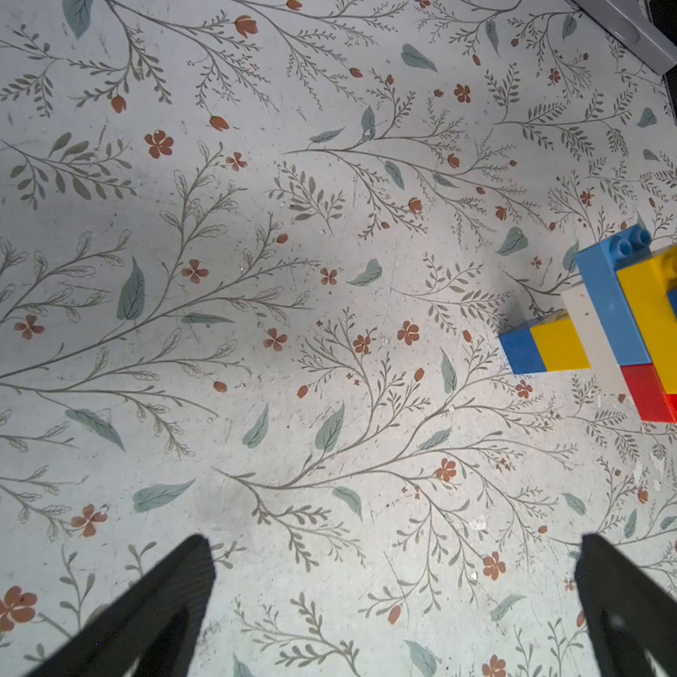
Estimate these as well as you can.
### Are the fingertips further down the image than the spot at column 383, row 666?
No.

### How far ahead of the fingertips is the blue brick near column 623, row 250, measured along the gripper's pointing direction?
Approximately 0.127 meters.

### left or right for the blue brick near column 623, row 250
Easy: right.

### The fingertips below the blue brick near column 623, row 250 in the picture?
Yes.

